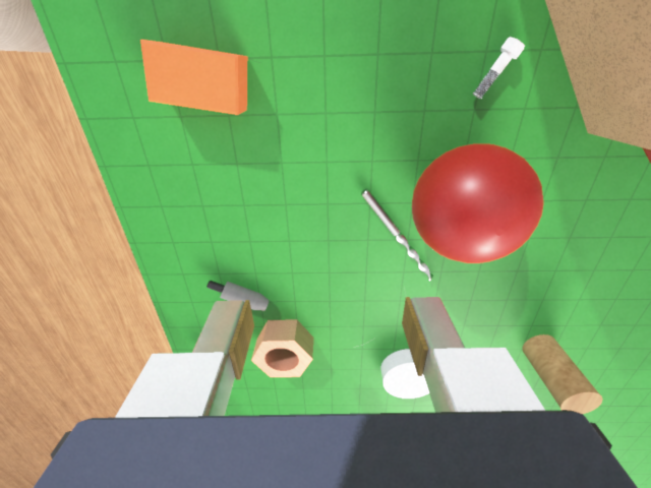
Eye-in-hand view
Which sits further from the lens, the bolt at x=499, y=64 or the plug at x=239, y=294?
The plug.
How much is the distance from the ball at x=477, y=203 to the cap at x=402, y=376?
Around 6.5 inches.
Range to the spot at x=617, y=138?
Around 5.5 inches.
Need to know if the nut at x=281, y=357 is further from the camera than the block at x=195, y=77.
Yes.
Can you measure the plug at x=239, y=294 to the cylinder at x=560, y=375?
Around 8.7 inches.
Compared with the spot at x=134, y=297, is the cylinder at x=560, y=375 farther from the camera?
No.
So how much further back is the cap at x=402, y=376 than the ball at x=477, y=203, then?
Around 4.5 inches.
